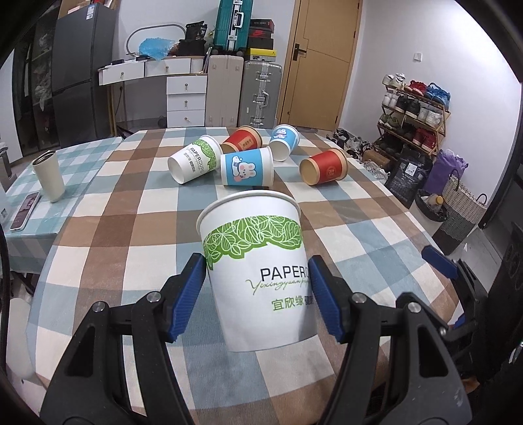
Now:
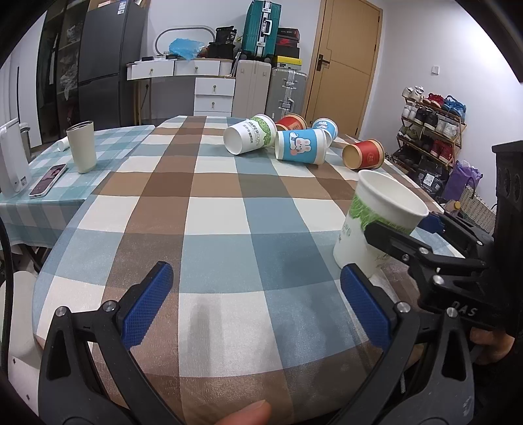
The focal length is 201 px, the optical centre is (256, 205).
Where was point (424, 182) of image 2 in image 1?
[406, 172]
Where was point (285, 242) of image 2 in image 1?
[209, 296]
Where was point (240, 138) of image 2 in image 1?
[181, 169]
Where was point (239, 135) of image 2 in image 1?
[179, 166]
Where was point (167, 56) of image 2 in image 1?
[137, 58]
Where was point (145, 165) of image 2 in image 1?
[96, 207]
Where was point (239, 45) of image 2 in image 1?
[210, 40]
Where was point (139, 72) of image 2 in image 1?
[110, 77]
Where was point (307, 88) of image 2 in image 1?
[284, 78]
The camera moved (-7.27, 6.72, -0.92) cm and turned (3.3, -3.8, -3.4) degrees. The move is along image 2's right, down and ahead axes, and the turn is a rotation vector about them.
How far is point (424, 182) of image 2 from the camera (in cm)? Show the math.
Same point in image 1: (406, 172)
Lens distortion: too large to triangulate
Estimated depth ≈ 119.8 cm
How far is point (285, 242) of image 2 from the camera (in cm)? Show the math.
Same point in image 1: (209, 296)
Lens distortion: too large to triangulate
Estimated depth ≈ 19.9 cm
